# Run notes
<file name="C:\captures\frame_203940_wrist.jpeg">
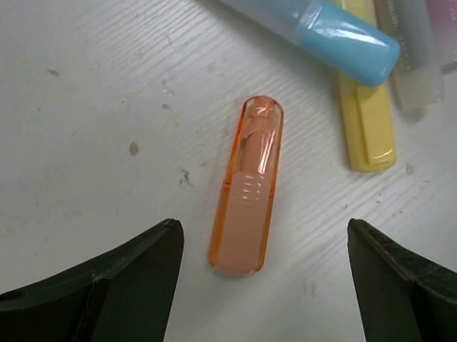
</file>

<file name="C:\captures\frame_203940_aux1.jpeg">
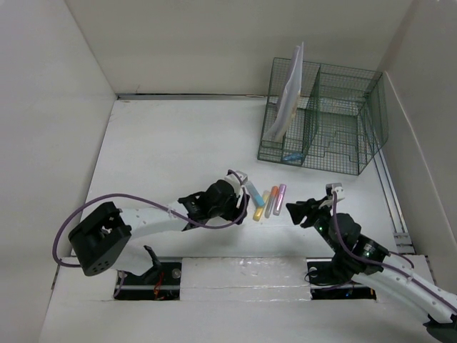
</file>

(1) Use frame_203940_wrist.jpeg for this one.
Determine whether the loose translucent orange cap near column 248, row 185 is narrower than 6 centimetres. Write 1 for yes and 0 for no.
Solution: 1
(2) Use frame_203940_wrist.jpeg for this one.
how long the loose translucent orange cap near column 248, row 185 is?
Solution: The longest visible dimension of the loose translucent orange cap near column 248, row 185 is 8.6 centimetres.
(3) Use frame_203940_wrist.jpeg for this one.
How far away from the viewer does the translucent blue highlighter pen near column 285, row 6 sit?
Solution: The translucent blue highlighter pen near column 285, row 6 has a depth from the camera of 15.9 centimetres.
